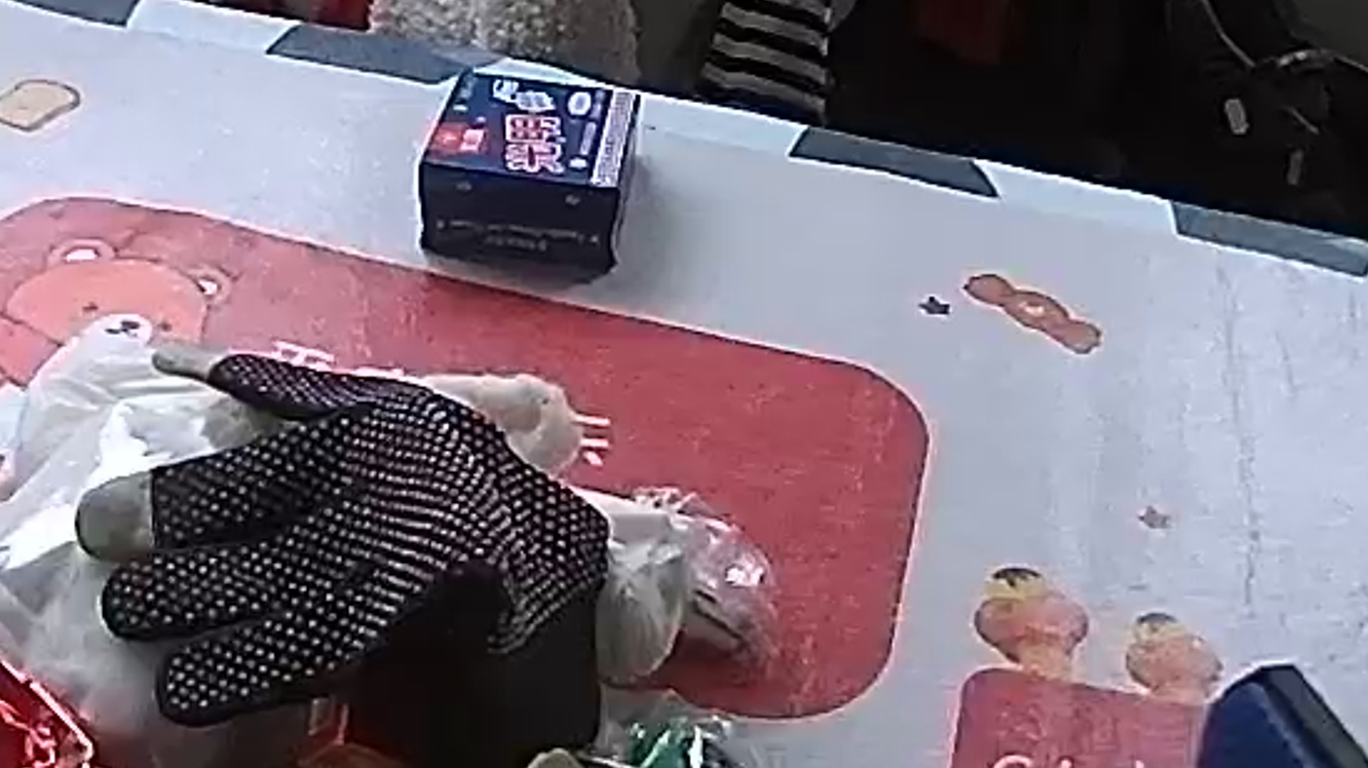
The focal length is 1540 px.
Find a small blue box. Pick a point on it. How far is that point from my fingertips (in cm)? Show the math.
Where the fingertips would meet: at (603, 691), depth ≈ 12.9 cm
Small blue box: at (524, 170), depth ≈ 59.5 cm
Ahead = object depth - fingertip depth = 59.5 - 12.9 = 46.6 cm
Right of the fingertips ≈ -2.7 cm
Down from the fingertips ≈ -7.4 cm
Straight-line distance = √(ahead² + right² + down²) = √(46.6² + (-2.7)² + (-7.4)²) = 47.3 cm
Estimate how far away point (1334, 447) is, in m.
0.538
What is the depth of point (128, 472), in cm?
38.8
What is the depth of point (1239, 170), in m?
0.989
